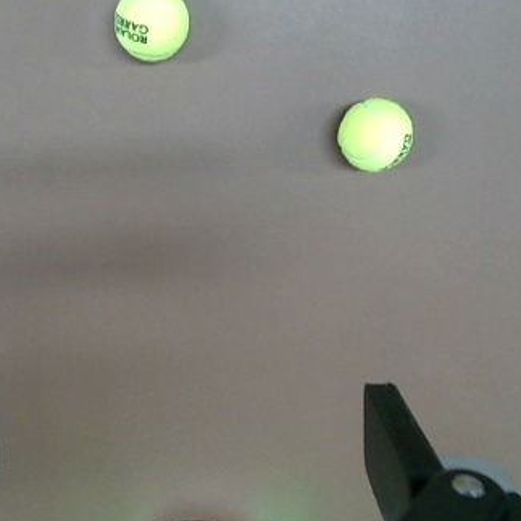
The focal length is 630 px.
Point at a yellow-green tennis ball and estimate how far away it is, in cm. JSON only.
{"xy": [150, 16], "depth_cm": 54.0}
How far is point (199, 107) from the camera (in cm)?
61.5
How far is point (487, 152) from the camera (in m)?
0.618
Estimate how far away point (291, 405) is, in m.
0.672
